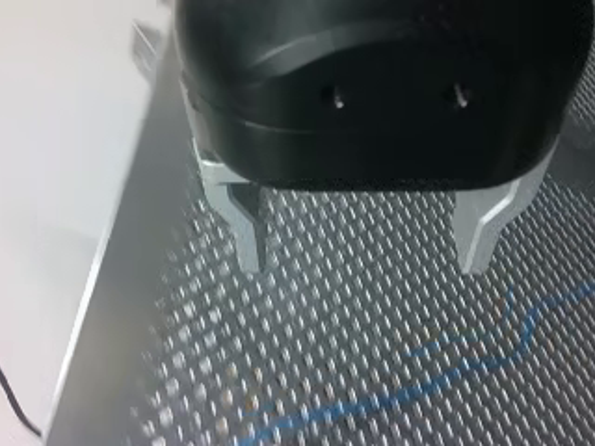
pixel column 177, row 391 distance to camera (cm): 41.1
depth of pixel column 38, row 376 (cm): 38.9
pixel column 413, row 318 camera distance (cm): 51.0
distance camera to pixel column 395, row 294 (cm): 51.6
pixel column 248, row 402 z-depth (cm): 42.3
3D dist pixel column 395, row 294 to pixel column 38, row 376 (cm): 29.7
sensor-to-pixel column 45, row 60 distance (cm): 51.8
